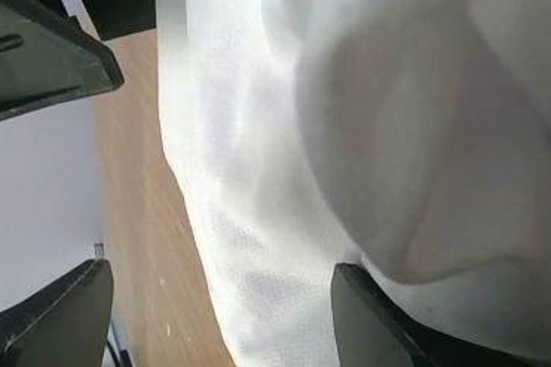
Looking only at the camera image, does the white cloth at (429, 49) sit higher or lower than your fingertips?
higher
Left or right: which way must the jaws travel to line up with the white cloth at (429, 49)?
right
